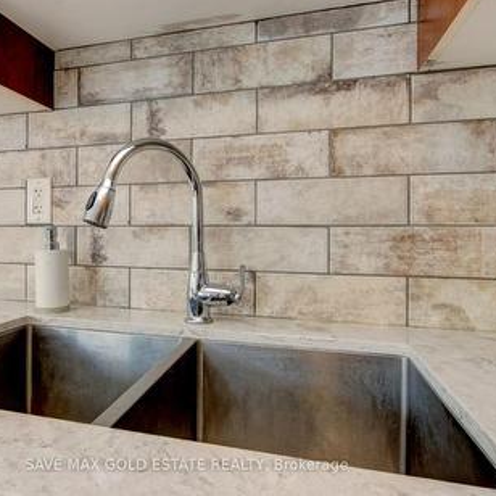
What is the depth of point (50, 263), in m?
1.00
